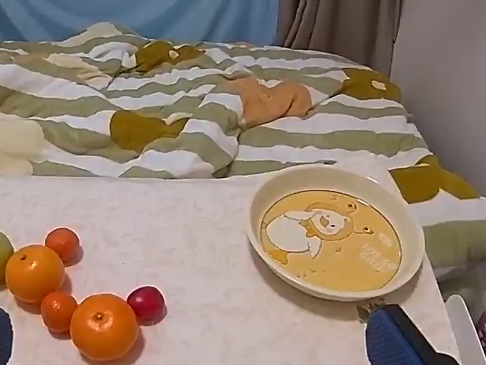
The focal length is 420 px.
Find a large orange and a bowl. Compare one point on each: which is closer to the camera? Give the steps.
Large orange: at (104, 329), depth ≈ 32.3 cm
Bowl: at (325, 234), depth ≈ 44.9 cm
Depths: 32.3 < 44.9
Closer to the camera: large orange
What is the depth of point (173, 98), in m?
1.086
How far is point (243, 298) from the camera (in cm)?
39.3
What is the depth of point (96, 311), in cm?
33.2
